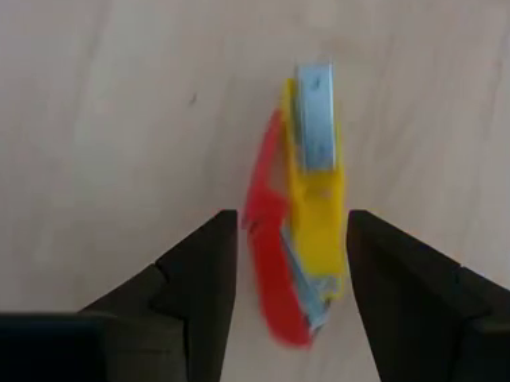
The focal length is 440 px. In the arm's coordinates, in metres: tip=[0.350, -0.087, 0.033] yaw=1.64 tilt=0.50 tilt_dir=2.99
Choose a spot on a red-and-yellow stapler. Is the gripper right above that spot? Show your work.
Red-and-yellow stapler: at (304, 205)
Spot straight below the gripper: (269, 226)
Gap right in the image ≈ 0.011 m
Gap up in the image ≈ 0.007 m
Image right, in the arm's axes = (cos(yaw), sin(yaw)) = (cos(1.64), sin(1.64)) = (-0.069, 0.998)
Image up, in the arm's axes = (-sin(yaw), cos(yaw)) = (-0.998, -0.069)
Move = gap right × image right + gap up × image up = 0.011 × (-0.069, 0.998) + 0.007 × (-0.998, -0.069) = (-0.008, 0.010) m
Goal = tip + move = (0.350, -0.087) + (-0.008, 0.010) = (0.342, -0.077) m
Distance to move = √((-0.008)² + 0.010²) = 0.013 m
Lined up (within 0.02 m)? 0.013 < 0.02, so yes
